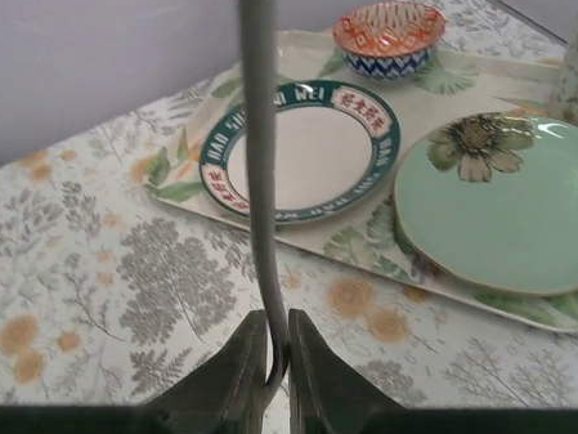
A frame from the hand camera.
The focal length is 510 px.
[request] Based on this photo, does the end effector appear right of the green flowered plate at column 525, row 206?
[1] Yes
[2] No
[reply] 2
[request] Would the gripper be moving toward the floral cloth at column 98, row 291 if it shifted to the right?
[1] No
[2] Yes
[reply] 1
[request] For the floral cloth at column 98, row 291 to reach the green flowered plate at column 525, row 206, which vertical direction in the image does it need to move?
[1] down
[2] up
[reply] 2
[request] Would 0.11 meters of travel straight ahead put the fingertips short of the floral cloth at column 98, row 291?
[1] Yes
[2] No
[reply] 1
